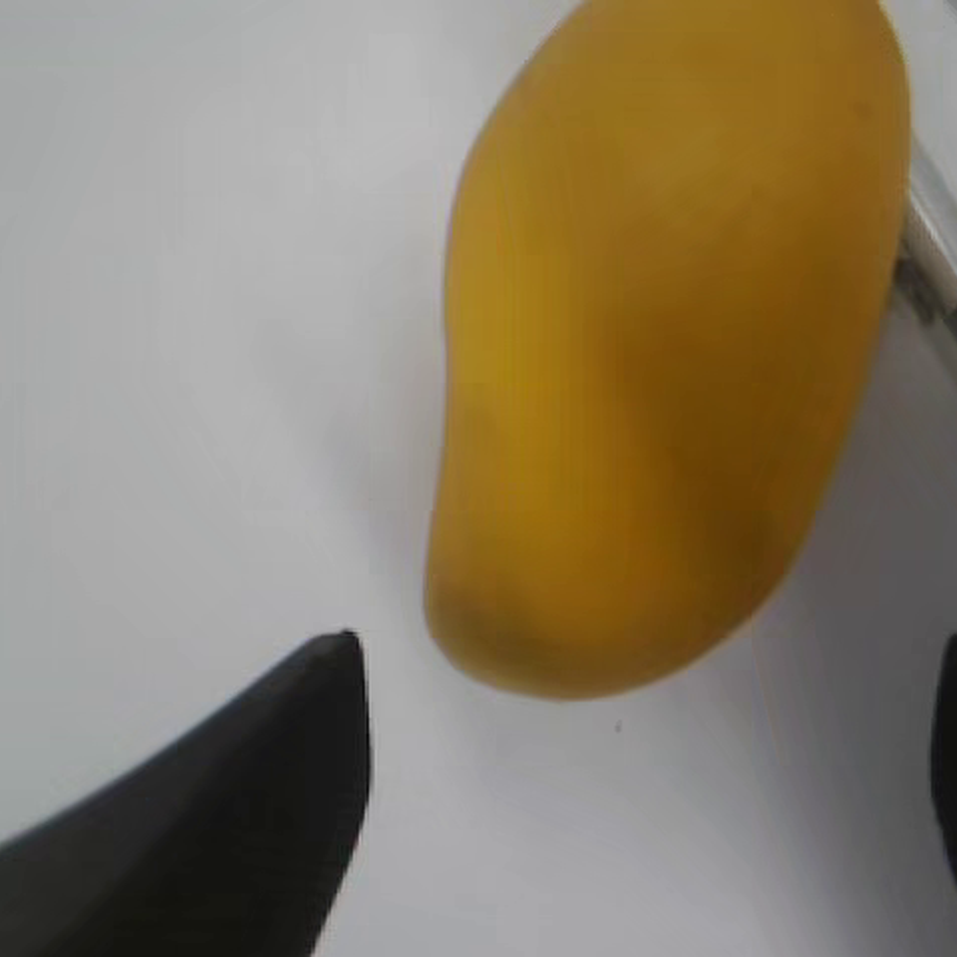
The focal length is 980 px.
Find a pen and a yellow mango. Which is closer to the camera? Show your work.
Pen: at (950, 278), depth ≈ 16.7 cm
Yellow mango: at (678, 210), depth ≈ 12.5 cm
Comparison: 12.5 < 16.7
Answer: yellow mango
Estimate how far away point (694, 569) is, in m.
0.14
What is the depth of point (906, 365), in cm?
17.8
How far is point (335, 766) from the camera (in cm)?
10.9
